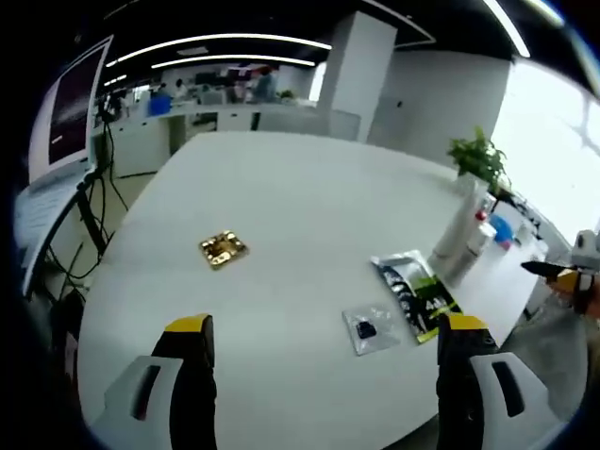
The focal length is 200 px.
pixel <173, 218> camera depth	322 millimetres
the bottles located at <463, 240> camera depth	253 millimetres
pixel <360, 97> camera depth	2256 millimetres
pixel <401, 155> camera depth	1112 millimetres
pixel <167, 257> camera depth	251 millimetres
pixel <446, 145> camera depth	1897 millimetres
